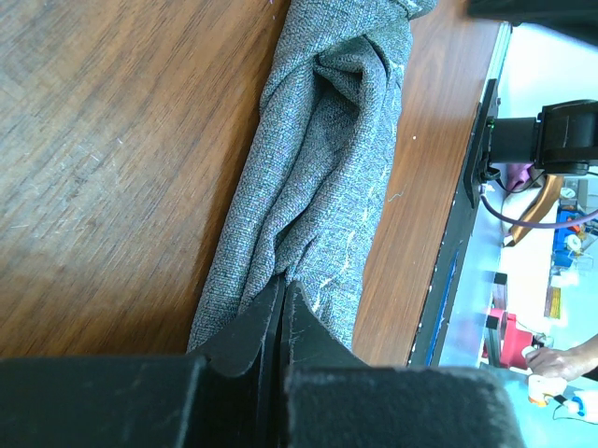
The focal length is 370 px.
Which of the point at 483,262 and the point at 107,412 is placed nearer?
the point at 107,412

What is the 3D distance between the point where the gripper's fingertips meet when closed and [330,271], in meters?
0.020

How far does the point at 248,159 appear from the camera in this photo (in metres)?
0.129

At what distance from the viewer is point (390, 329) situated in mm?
297

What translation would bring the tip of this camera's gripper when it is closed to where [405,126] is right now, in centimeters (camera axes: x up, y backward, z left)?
(10.0, -12.4, -8.3)

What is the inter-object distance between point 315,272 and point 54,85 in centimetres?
10.1

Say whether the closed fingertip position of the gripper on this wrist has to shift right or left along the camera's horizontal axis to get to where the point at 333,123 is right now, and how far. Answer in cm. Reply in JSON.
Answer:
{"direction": "right", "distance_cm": 1.9}

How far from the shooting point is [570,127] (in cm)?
42.9

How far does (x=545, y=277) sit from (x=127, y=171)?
2737 mm

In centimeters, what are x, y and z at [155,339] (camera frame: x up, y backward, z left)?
(-3.5, -11.1, 4.6)

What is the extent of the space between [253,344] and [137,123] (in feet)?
0.219

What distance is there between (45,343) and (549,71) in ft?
2.837

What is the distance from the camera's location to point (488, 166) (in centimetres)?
51.3

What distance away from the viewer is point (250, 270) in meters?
0.125

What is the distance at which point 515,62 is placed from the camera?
0.703 meters

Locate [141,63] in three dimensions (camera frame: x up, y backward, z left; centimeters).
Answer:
(4.4, -9.7, 4.4)

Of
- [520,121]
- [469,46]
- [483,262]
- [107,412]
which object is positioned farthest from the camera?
[483,262]

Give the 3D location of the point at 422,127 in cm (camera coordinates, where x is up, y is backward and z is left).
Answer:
(8.4, -30.7, -10.0)

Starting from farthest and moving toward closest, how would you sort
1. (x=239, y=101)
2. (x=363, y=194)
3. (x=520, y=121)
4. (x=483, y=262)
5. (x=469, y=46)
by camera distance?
1. (x=483, y=262)
2. (x=520, y=121)
3. (x=469, y=46)
4. (x=363, y=194)
5. (x=239, y=101)

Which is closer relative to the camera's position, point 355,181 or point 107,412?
point 107,412

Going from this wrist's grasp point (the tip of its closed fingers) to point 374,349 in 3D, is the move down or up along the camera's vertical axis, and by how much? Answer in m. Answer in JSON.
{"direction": "down", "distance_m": 0.067}

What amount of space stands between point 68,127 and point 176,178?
0.105 ft

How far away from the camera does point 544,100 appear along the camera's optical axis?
28.96 inches

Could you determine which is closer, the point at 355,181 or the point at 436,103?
the point at 355,181

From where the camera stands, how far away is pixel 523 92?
0.742 metres

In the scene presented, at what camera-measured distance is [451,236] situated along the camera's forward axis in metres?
0.440

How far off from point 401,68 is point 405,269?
0.189m
